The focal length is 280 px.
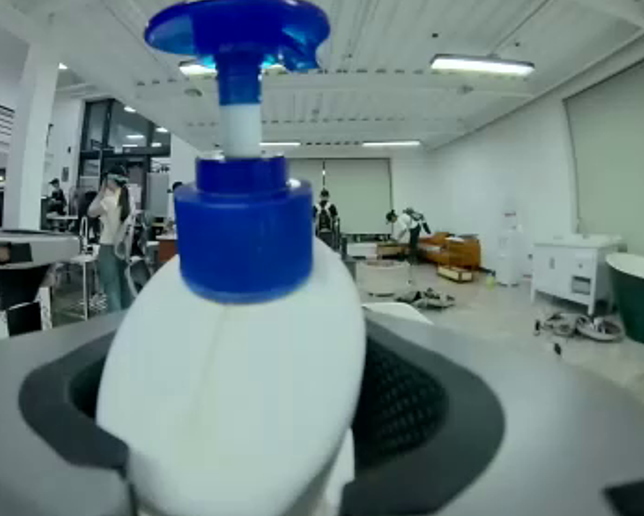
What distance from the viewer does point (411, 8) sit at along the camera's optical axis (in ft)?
5.818

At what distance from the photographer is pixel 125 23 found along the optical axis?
1451mm

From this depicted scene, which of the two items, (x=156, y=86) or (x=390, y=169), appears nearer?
(x=156, y=86)

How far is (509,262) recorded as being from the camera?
4.238 metres

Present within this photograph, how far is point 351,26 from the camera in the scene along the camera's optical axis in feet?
6.606

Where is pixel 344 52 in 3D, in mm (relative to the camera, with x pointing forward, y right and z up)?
(2481, 338, 2117)

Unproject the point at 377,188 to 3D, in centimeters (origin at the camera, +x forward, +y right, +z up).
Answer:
(657.1, 134.4, 158.3)

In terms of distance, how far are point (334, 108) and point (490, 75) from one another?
92.86 inches

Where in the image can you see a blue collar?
(244,227)

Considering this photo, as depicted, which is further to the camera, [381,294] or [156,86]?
[381,294]

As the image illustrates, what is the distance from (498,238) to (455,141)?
226.8cm

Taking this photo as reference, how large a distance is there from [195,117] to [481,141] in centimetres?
528.1

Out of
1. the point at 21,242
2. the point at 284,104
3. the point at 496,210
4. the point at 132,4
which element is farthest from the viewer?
the point at 496,210

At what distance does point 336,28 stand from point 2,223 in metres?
3.422

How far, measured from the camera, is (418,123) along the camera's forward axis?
16.587ft

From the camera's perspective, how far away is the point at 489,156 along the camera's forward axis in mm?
4634

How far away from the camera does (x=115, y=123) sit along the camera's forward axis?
217.65 inches

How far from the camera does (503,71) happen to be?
2.283 m
